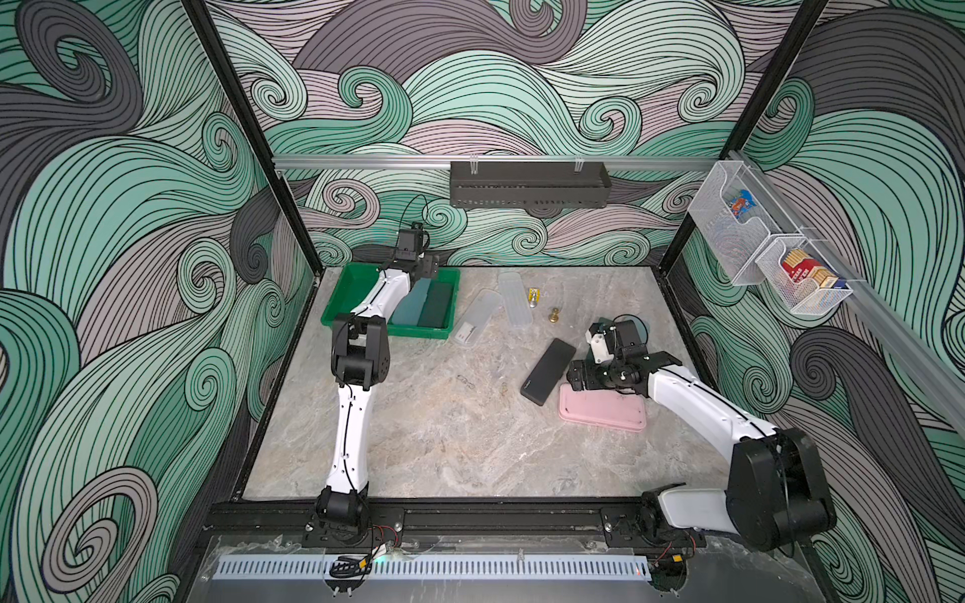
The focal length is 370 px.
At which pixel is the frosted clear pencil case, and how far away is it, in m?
(481, 310), 1.119 m
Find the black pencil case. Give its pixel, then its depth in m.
(544, 378), 0.956 m
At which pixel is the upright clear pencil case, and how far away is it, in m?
(520, 313), 1.107 m
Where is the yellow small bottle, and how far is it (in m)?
(533, 294), 1.101 m
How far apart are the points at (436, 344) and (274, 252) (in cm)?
52.3
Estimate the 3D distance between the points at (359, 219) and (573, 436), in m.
0.87
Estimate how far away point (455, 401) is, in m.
0.93
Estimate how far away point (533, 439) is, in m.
0.87
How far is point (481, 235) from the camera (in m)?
1.18
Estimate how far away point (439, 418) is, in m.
0.91
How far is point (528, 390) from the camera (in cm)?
93.2
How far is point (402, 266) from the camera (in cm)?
82.8
